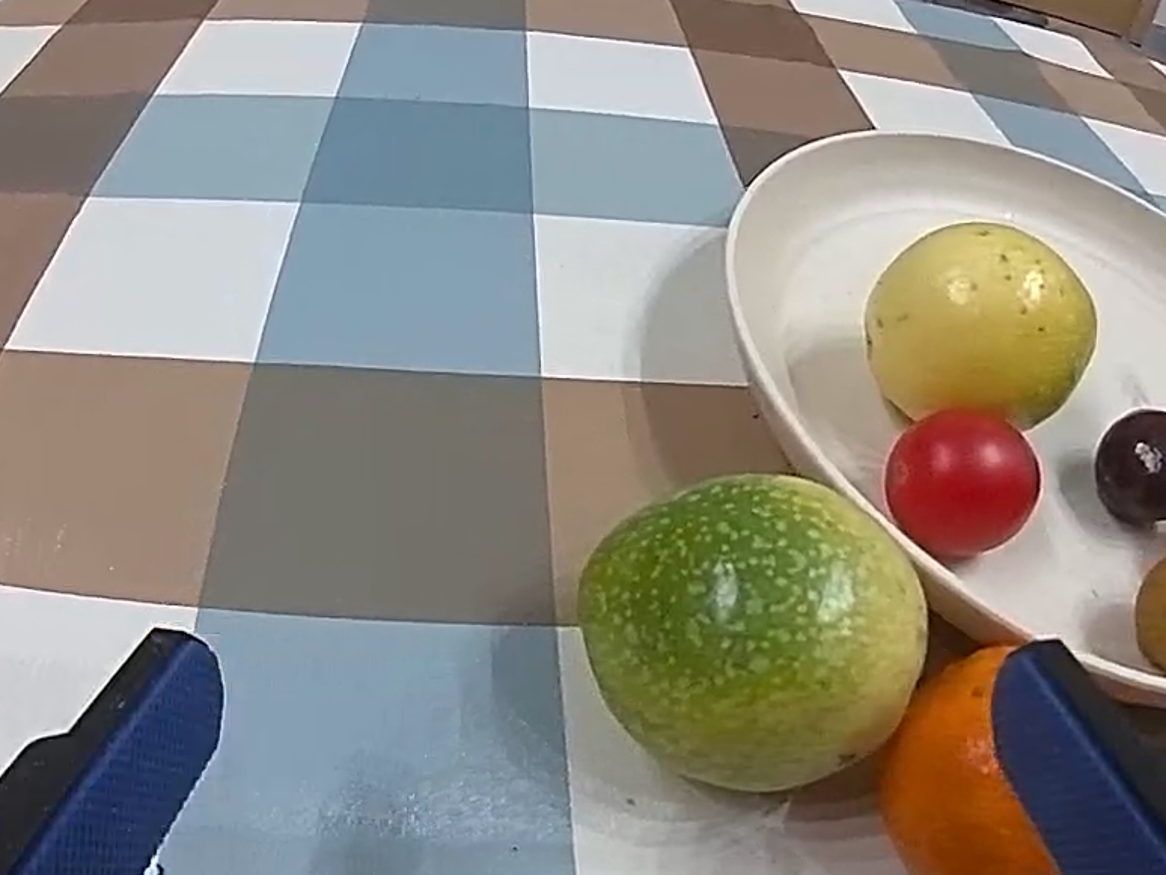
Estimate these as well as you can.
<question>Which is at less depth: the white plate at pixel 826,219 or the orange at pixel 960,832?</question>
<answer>orange</answer>
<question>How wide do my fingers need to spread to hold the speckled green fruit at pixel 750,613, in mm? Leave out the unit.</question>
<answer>48</answer>
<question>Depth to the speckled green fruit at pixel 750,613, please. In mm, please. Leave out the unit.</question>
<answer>119</answer>
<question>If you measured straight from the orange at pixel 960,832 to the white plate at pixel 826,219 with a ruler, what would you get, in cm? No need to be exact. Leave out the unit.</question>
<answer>18</answer>
